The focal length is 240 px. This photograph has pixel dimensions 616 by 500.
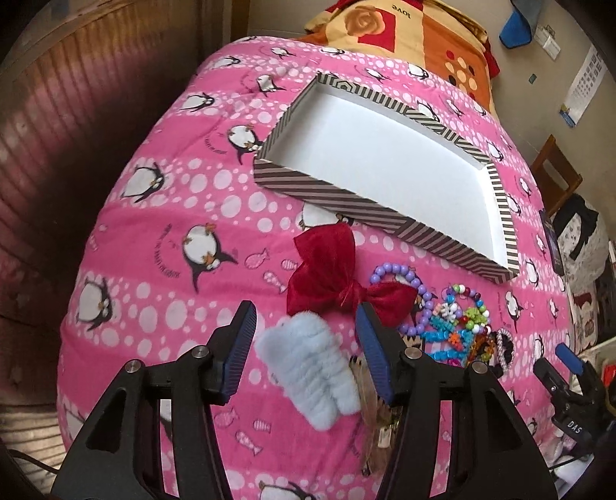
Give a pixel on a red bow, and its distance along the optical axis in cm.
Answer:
(327, 273), 17.8 cm

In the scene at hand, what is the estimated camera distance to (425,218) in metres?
0.247

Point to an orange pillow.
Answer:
(404, 34)

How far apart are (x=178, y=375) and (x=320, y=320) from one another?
10.4 centimetres

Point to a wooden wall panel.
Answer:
(77, 134)

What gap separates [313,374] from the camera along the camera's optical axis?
0.132 meters

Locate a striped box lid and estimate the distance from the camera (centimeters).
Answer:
(335, 192), 19.7 centimeters

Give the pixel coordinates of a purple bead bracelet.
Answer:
[400, 269]

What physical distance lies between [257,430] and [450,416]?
0.606ft

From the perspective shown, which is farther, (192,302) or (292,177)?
(292,177)

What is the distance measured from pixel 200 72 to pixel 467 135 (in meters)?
0.535

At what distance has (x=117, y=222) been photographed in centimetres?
17.9

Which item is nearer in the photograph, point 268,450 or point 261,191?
point 268,450

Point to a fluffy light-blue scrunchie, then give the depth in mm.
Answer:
(308, 369), 131 mm

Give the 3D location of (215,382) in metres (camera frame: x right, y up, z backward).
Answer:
(-0.029, -0.043, -0.065)

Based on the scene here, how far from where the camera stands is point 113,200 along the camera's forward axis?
0.186m

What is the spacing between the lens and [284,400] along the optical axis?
0.153m

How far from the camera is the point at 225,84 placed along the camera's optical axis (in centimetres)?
27.3

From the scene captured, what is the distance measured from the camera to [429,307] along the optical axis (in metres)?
0.200

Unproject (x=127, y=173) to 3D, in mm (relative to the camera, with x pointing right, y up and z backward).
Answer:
(-197, 88, -199)

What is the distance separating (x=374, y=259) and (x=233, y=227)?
0.426ft

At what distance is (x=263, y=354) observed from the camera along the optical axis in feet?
0.437

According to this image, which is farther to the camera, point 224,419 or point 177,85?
point 177,85
